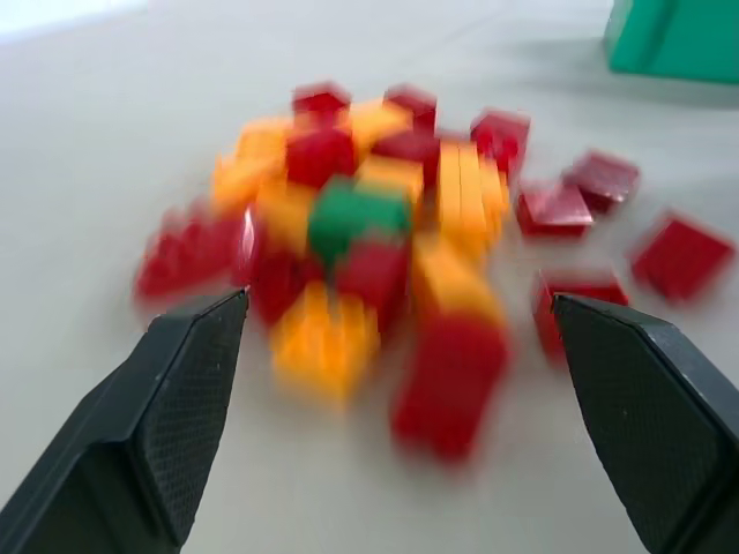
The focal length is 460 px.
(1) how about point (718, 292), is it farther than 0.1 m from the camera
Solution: Yes
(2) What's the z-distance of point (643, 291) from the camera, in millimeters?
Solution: 201 mm
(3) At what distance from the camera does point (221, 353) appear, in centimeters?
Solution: 8.3 cm
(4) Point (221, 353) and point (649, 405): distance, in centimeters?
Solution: 7.1 cm
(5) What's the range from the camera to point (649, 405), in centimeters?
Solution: 6.9 cm
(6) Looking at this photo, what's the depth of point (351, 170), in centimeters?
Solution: 23.5 cm
